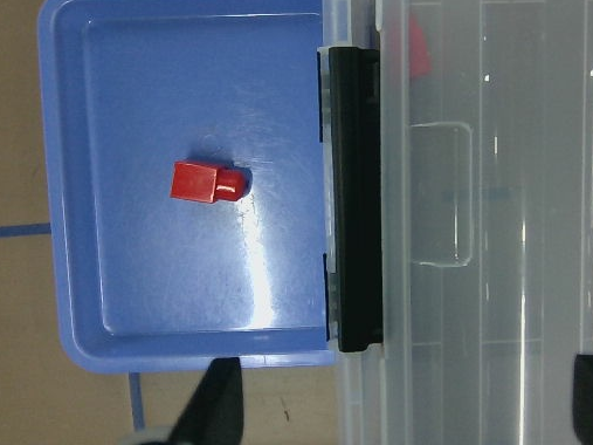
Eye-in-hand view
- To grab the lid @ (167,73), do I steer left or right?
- left
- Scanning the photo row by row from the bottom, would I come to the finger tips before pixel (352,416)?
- no
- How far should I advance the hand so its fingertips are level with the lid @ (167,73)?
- 0.332m
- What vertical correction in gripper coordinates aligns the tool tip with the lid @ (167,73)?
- 0.106m up
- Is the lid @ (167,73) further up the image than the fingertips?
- yes
